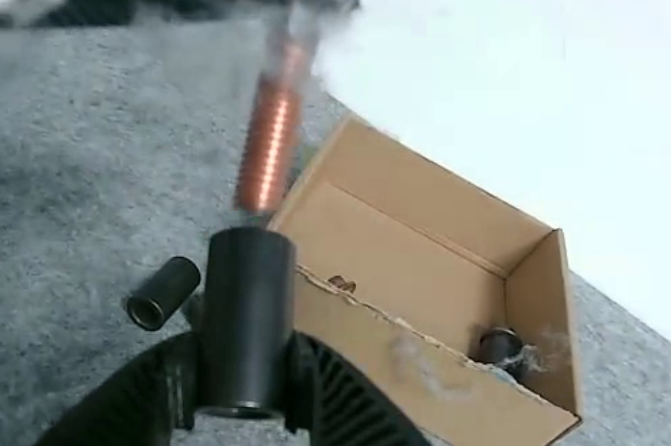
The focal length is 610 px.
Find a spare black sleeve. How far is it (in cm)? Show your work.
Location: (163, 293)
Opposite edges: (135, 322), (191, 262)
Apparent span = √((191 - 135)² + (322 - 262)²) = 82 px
Actual span ≈ 3.7 cm
Depth = focal length × actual span / apparent span = 610 × 3.7 / 82 = 27.5 cm
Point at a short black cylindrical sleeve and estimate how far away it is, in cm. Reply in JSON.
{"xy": [249, 315], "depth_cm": 12.6}
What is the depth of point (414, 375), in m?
0.260
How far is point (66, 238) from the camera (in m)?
0.277
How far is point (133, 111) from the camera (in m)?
0.374
